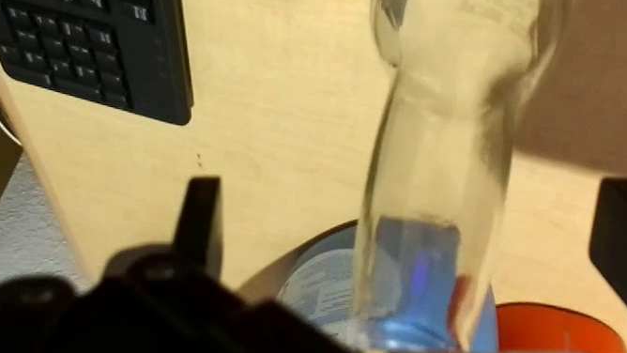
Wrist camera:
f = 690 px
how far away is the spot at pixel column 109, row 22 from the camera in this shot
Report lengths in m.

The camera is 0.392 m from the spot at pixel column 109, row 22.

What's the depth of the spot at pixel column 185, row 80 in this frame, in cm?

I'd estimate 42.7 cm.

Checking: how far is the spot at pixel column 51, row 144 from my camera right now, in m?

Somewhere near 0.564 m.

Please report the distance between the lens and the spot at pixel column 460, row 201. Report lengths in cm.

Roughly 19.3 cm.

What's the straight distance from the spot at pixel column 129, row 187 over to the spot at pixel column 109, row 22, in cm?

Roughly 21.9 cm in a straight line.

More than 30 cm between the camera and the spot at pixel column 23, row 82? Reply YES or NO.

YES

